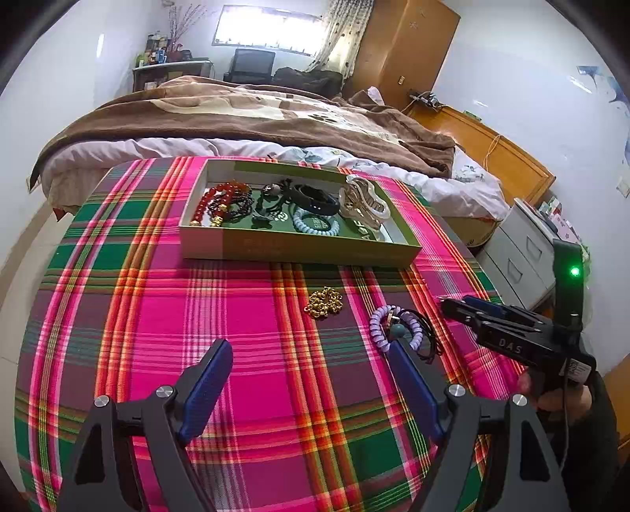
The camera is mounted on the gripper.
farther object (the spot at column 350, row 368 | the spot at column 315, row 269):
spot at column 315, row 269
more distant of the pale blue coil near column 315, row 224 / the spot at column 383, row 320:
pale blue coil near column 315, row 224
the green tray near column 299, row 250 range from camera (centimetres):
21.4
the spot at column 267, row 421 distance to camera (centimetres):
13.0
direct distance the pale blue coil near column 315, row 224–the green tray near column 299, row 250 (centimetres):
7.3
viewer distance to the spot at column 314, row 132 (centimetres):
74.3
